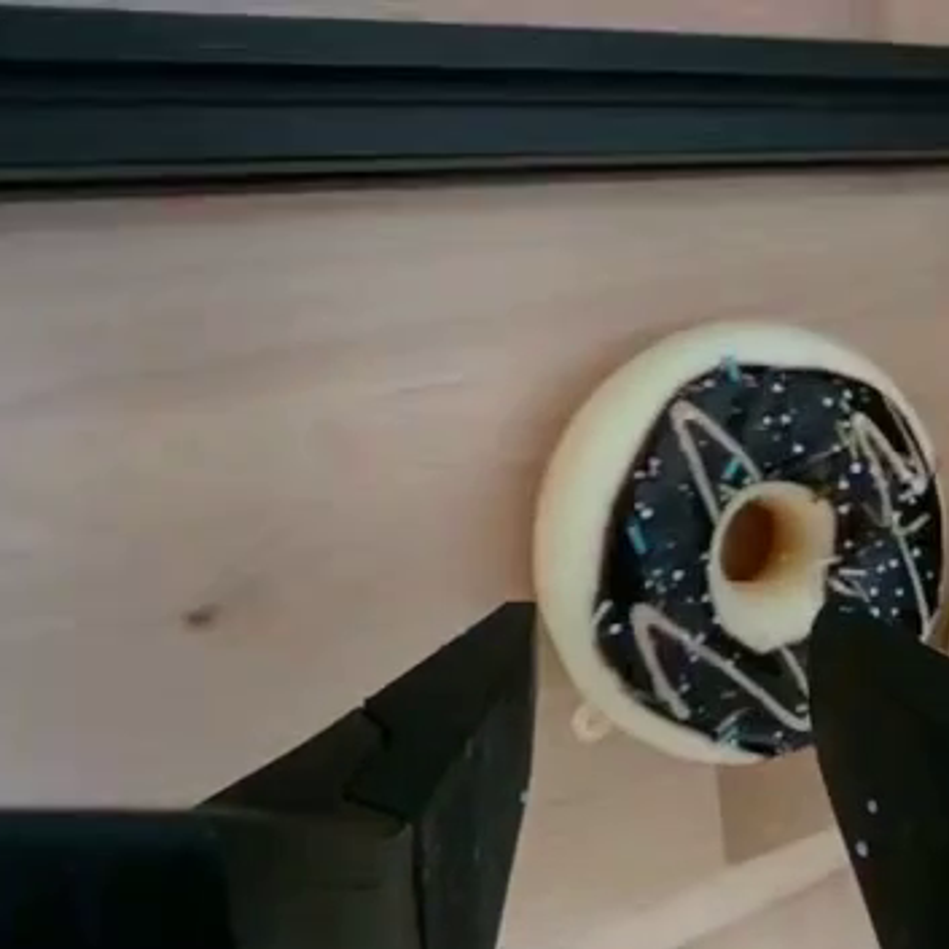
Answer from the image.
[request] How far does the TCP still need to travel forward to reach the level of the chocolate-brown donut @ [748, 539] in cm?
[reply] 5.7 cm
[request] What lateral correction lines the TCP up with the chocolate-brown donut @ [748, 539] in cm?
[reply] right 1.8 cm
